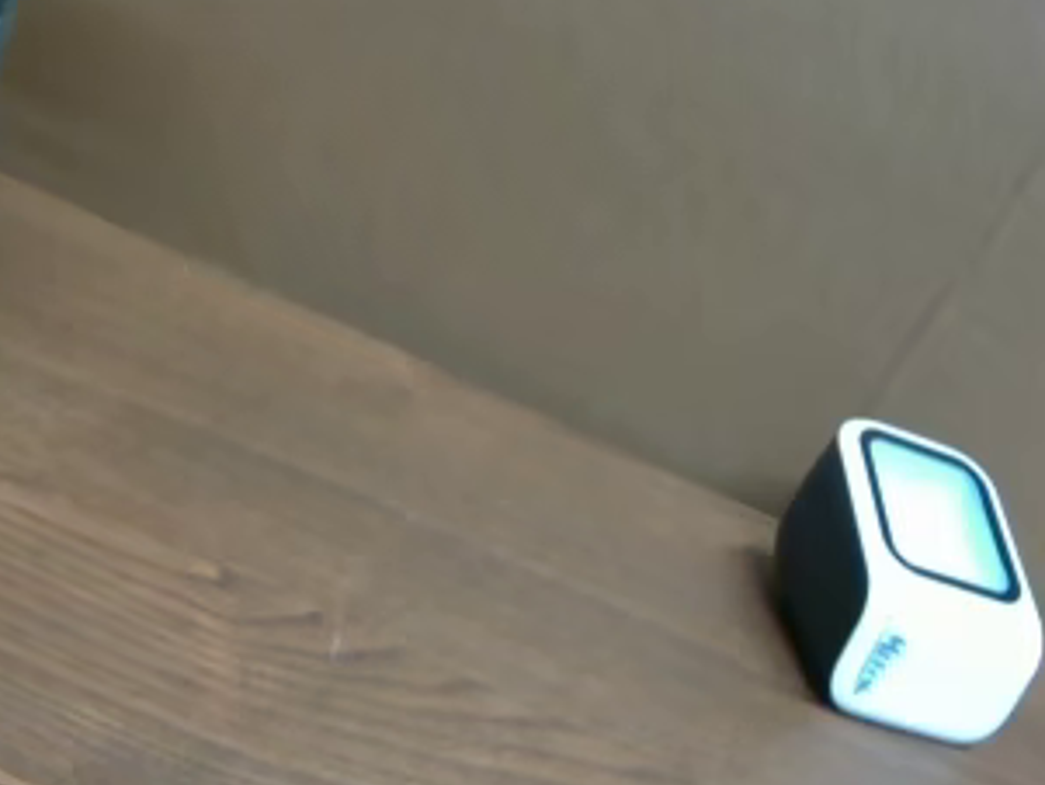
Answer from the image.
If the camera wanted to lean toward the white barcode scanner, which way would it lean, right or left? right
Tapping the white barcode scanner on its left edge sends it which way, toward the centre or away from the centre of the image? away from the centre
